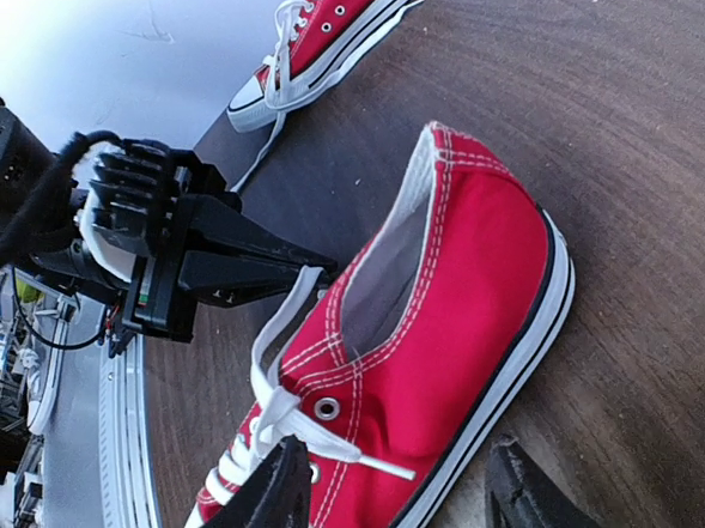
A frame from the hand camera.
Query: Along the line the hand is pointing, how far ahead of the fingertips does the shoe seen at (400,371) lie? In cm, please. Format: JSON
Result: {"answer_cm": 4.4}
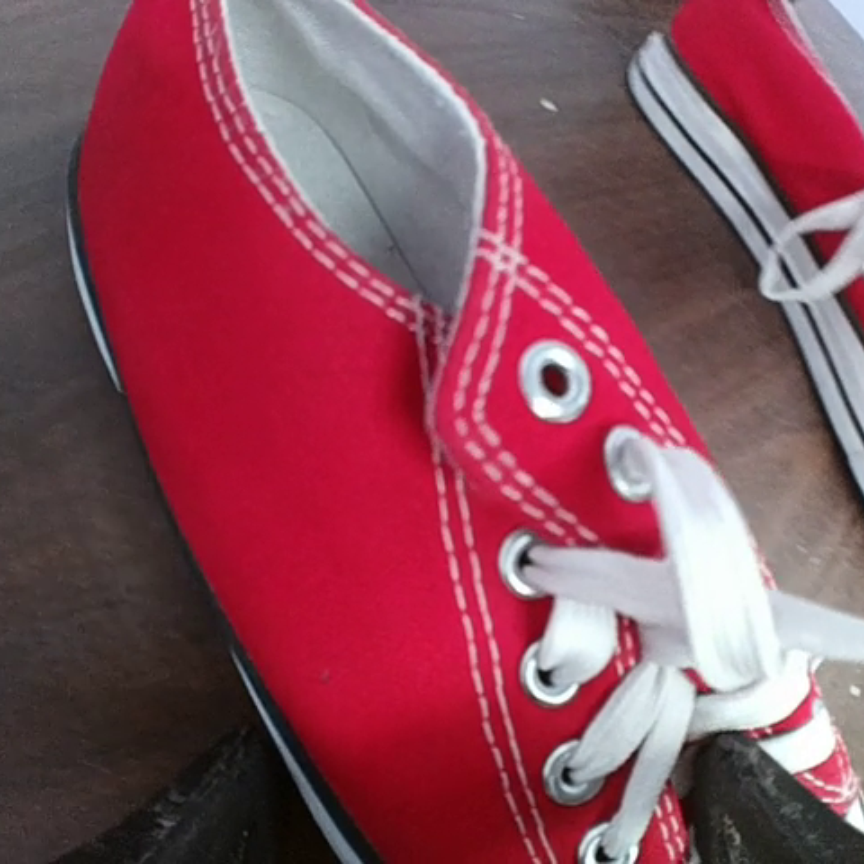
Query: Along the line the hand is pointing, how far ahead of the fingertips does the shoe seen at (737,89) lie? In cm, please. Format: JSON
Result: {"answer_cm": 13.7}
